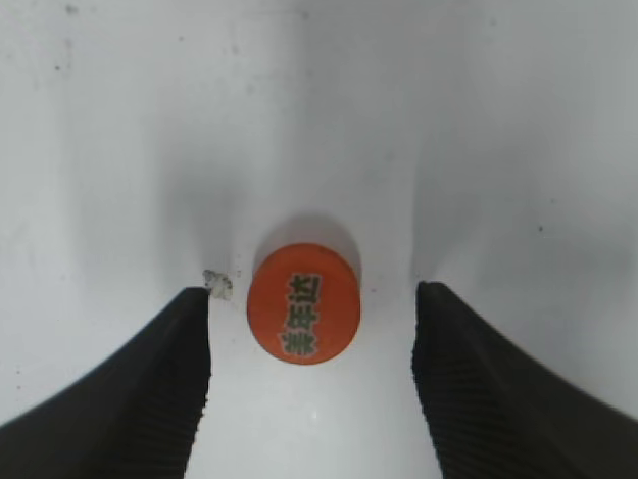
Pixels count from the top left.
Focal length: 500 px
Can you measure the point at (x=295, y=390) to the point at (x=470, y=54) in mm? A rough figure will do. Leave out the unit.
99

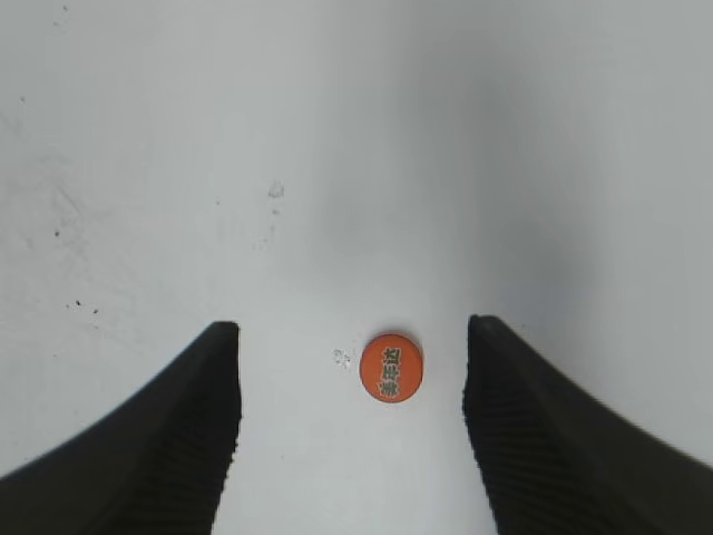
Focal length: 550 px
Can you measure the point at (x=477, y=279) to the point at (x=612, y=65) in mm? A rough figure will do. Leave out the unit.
110

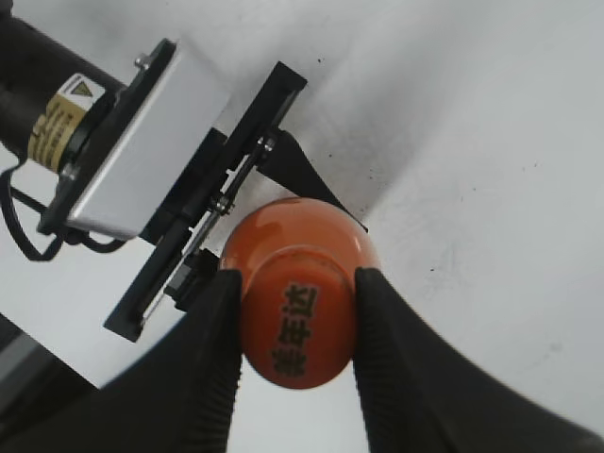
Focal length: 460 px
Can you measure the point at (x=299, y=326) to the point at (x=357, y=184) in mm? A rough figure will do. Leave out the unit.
250

